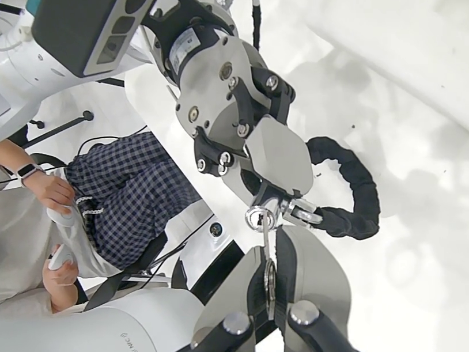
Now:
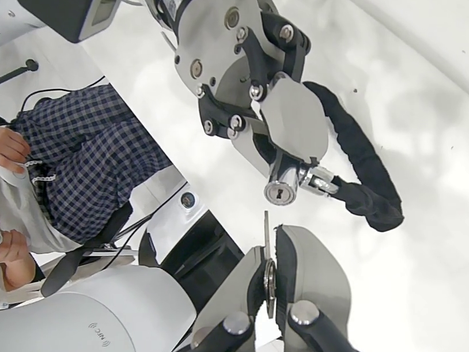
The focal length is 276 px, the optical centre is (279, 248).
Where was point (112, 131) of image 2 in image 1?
[152, 170]
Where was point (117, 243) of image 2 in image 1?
[153, 270]
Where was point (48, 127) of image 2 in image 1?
[99, 167]
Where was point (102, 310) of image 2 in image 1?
[132, 323]
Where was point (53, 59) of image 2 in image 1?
[106, 111]
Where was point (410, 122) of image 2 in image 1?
[404, 151]
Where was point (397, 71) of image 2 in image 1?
[388, 107]
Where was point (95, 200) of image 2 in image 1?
[135, 230]
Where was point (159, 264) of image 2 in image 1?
[189, 289]
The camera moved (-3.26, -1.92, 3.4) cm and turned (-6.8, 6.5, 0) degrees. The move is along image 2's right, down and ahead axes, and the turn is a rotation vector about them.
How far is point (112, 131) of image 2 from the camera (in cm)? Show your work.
Same point in image 1: (152, 170)
Lens distortion: small
Without the rotation = (152, 170) rotated by (6.8, -6.5, 0) degrees = (105, 127)
Parallax in x = 105 − 112 = -7 px, too small to triangulate
Estimated depth ≈ 64.4 cm
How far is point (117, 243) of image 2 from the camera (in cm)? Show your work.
Same point in image 1: (153, 270)
Lens distortion: small
Without the rotation = (153, 270) rotated by (6.8, -6.5, 0) degrees = (113, 237)
Parallax in y = 237 − 243 = -6 px, too small to triangulate
Estimated depth ≈ 109.3 cm
